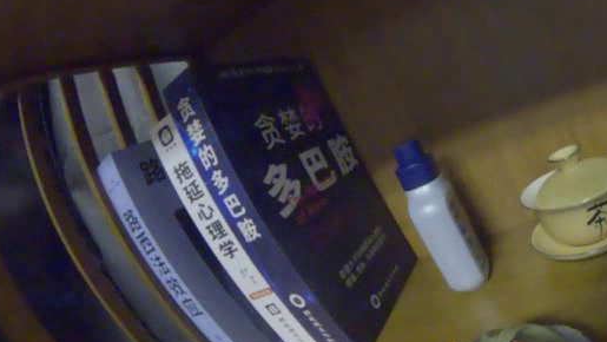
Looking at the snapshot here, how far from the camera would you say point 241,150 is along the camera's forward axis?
26.9cm

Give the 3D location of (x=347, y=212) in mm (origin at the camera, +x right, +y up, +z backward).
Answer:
(37, -41, -330)

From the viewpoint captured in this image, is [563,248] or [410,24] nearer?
[563,248]

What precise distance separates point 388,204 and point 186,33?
314 millimetres

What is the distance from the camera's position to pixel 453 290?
0.936ft

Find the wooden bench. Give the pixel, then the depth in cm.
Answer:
[480, 117], 31.9 cm

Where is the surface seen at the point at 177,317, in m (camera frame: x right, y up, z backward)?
(-0.123, -0.131, -0.301)

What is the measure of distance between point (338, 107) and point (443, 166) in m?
0.12

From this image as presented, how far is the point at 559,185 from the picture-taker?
0.22 meters

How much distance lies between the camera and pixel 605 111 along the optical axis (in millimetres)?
258

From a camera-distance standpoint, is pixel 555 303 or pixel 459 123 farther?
pixel 459 123

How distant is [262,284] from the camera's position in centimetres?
27.9

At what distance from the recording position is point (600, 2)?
0.23 meters

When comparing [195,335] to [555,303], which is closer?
[555,303]

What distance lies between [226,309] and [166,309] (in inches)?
2.28

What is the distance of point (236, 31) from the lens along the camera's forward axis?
0.43 metres

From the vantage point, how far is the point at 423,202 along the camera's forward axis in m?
0.26

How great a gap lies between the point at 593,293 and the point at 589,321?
0.03 meters
